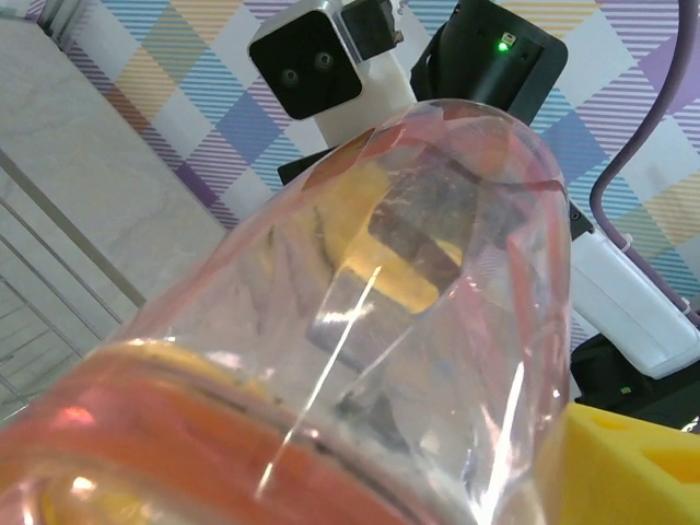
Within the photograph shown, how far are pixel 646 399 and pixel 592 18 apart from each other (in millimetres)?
479

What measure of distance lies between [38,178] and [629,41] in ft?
2.489

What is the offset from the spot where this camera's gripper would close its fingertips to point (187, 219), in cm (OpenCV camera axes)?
(-24.2, -10.4, 56.8)

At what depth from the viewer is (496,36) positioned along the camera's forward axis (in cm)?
23.0

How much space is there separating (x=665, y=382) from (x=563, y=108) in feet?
1.320

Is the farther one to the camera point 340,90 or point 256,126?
point 256,126

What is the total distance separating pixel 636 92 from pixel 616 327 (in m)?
0.405

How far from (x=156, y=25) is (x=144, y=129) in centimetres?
17.2

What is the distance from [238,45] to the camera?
2.209ft

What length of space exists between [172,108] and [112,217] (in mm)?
281

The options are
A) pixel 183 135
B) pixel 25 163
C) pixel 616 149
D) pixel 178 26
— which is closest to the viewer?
pixel 25 163

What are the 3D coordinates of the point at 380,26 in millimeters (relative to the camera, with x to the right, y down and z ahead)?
(15, -98, 176)

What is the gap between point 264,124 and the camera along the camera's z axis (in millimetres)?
713

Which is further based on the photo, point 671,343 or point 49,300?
point 49,300

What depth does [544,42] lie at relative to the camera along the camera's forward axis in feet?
0.767

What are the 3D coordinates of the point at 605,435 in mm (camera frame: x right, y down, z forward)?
(45, 29, 72)

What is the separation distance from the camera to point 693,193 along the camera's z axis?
60.9cm

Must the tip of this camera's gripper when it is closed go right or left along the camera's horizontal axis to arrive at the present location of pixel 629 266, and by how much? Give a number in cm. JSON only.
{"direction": "right", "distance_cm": 21.1}

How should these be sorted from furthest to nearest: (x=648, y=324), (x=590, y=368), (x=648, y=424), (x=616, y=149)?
(x=616, y=149), (x=590, y=368), (x=648, y=324), (x=648, y=424)

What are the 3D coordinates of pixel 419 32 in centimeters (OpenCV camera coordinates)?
(10.7, -32.9, 60.5)

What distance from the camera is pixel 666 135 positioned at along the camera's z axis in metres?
0.588

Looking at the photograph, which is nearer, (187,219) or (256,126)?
(187,219)

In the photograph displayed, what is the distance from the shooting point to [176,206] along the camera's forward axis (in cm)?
66.0

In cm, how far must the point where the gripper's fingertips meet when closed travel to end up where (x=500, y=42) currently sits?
22.4

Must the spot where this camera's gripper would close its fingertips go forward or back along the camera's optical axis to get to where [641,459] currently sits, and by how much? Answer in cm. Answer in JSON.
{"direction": "back", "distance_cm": 2.8}

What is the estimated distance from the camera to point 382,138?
0.672ft

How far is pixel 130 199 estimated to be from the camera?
23.41 inches
